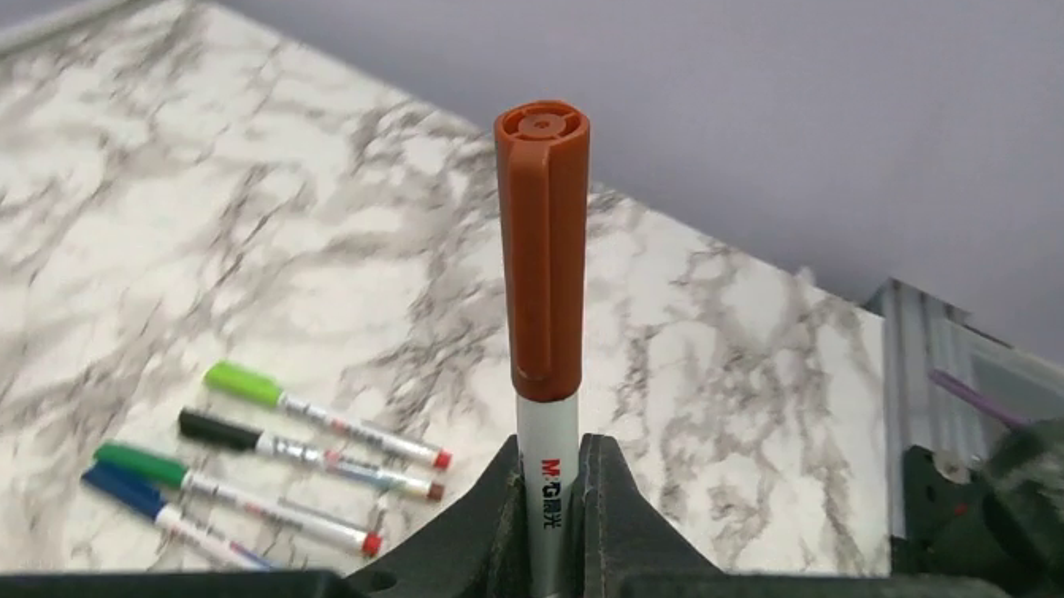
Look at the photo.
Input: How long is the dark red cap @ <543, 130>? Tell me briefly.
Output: About 1.7 in.
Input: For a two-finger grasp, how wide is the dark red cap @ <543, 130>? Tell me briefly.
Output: Roughly 0.4 in.
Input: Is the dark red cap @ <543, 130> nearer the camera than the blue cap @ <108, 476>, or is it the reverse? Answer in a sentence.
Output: The nearer one is the dark red cap.
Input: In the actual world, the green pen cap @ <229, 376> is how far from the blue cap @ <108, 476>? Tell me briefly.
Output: Estimated: 3.0 in.
